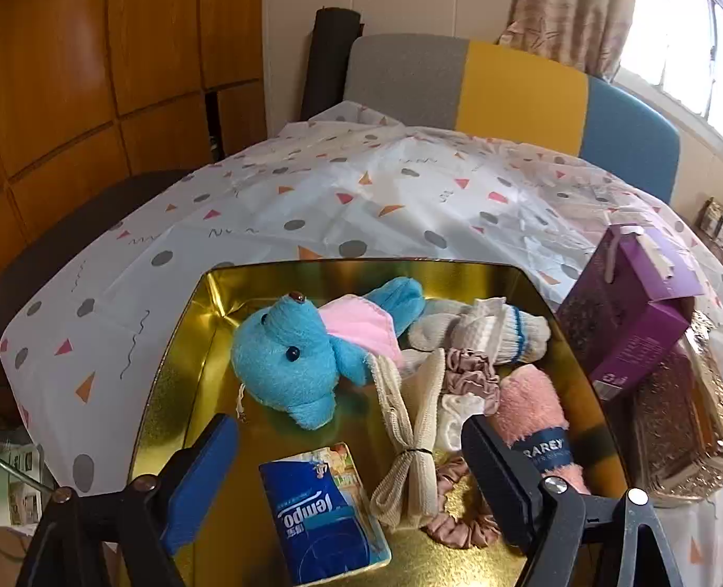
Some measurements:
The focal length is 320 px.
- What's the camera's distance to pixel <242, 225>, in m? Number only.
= 0.395
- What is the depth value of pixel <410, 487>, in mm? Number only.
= 128
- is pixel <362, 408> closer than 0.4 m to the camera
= Yes
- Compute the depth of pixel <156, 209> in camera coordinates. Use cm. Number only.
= 47.0
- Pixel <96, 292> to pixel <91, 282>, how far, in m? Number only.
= 0.037
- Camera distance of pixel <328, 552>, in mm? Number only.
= 117
